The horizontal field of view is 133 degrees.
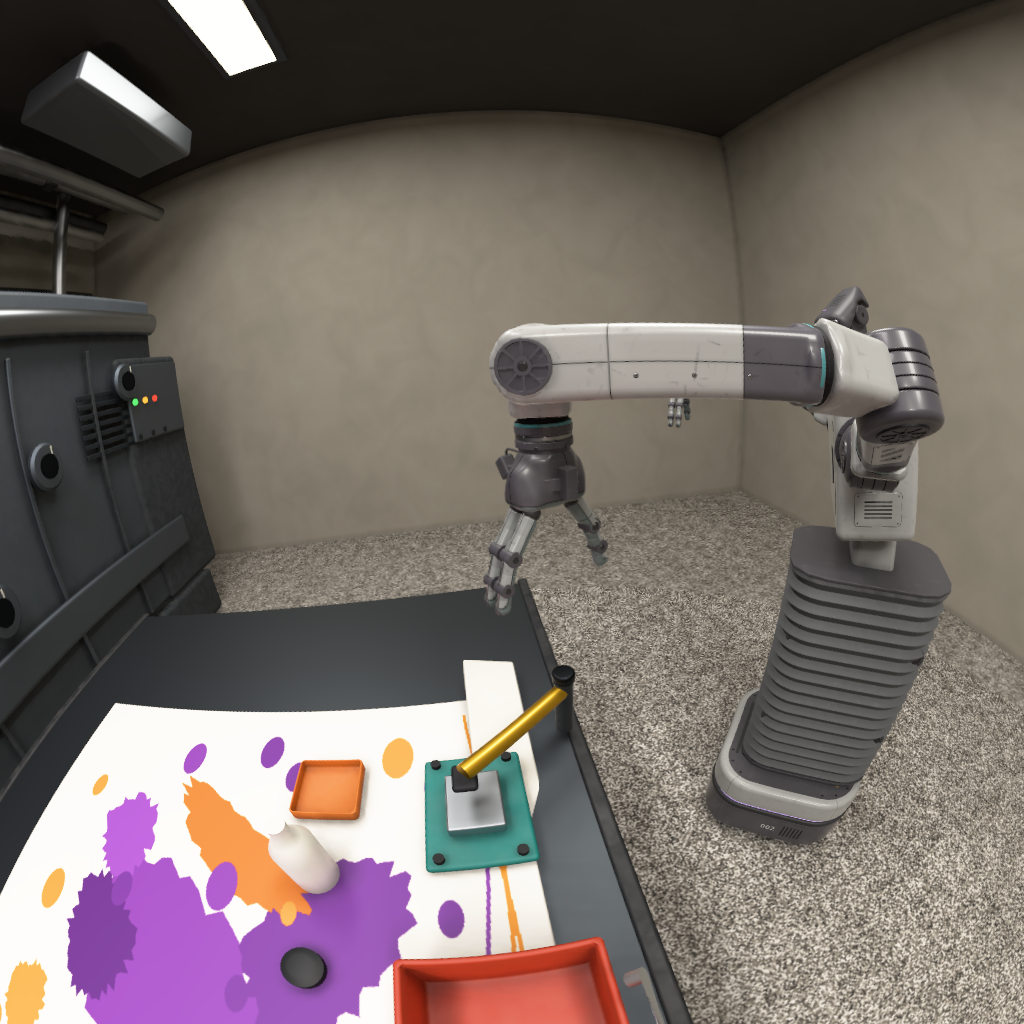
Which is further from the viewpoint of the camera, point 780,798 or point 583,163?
point 583,163

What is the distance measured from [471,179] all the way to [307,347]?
6.174ft

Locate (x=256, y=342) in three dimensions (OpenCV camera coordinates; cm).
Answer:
(-207.1, -137.4, 296.6)

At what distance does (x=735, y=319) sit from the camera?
3442mm

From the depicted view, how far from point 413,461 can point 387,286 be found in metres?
1.431

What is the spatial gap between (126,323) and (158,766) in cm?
232.6

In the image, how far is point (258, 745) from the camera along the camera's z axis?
2.074 feet

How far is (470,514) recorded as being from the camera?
3.711 meters

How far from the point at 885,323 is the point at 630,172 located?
2.400 metres

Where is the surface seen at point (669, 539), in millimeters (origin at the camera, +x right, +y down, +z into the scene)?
(1166, 204, 3109)

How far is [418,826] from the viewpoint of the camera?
1.650 ft

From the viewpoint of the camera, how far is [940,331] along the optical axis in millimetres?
1500

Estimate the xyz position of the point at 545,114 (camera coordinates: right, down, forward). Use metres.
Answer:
(0.282, -3.348, 2.626)

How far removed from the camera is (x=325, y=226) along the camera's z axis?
274.6 centimetres

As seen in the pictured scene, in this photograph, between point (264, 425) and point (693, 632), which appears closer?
point (693, 632)

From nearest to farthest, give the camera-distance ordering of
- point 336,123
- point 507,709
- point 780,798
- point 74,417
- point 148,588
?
1. point 507,709
2. point 780,798
3. point 74,417
4. point 148,588
5. point 336,123

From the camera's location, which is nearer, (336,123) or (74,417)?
(74,417)

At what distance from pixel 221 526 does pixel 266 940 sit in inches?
154.11

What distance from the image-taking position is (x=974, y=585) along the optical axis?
1.476m

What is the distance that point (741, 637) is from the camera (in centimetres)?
193.9

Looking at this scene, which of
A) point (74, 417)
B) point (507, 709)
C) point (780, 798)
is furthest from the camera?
point (74, 417)

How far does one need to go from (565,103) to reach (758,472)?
12.163ft

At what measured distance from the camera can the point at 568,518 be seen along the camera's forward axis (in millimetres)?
3680
